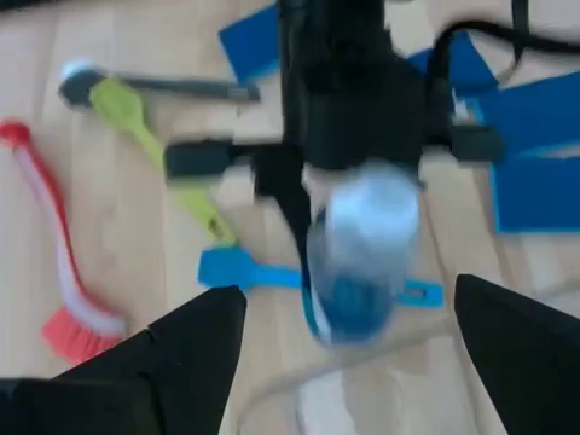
Determine whether the blue sponge at (561,195) is within 100mm of the end-effector fingertips. (yes/no)
=> no
How far in front of the tool tip does the bottle at (361,236) sit along the approach axis, ignoring sideways offset?
=> 62mm
I need to line up with the blue brush at (230,267). How far sideways?
=> 76mm to the left
